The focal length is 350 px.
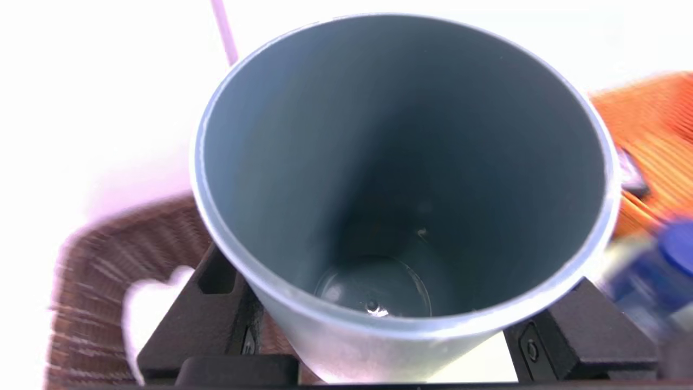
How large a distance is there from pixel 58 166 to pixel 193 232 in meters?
0.136

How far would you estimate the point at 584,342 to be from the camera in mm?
72

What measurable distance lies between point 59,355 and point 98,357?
0.028 meters

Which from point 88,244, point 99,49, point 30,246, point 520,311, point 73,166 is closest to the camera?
point 520,311

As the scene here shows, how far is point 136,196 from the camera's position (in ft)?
1.200

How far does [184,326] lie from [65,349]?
9.98 inches

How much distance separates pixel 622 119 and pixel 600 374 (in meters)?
0.520

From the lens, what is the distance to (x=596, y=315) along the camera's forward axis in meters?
0.077

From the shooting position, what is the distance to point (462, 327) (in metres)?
0.048

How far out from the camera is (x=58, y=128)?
307mm

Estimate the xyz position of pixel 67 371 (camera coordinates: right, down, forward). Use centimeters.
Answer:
(-19.3, 12.1, 24.0)

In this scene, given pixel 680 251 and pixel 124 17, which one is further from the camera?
pixel 124 17

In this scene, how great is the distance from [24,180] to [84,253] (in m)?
0.098

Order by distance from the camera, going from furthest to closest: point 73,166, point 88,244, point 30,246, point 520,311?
point 30,246 → point 73,166 → point 88,244 → point 520,311

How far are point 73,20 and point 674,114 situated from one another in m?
0.705

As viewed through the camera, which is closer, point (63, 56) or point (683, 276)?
point (683, 276)

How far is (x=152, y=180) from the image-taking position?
36.3cm

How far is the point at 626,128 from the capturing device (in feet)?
1.552

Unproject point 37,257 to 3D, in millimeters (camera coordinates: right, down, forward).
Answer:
(-322, 63, 361)

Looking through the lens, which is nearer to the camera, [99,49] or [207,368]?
[207,368]

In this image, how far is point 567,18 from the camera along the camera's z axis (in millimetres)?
435

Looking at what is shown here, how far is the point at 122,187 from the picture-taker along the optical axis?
1.164 ft

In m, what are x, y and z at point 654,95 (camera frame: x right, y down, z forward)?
(0.401, -0.133, 0.449)
